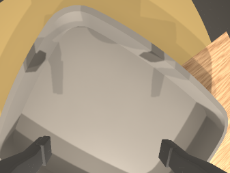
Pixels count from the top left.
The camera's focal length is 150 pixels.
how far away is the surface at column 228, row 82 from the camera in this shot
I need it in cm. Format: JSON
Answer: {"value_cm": 20.0}
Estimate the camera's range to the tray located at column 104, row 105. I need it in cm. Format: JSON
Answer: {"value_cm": 17.1}
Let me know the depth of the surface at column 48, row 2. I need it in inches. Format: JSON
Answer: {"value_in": 6.4}
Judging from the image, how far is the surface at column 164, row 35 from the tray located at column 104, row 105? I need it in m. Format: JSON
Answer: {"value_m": 0.121}
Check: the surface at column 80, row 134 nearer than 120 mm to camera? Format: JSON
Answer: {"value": false}
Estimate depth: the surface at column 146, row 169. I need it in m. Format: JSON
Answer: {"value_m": 0.181}
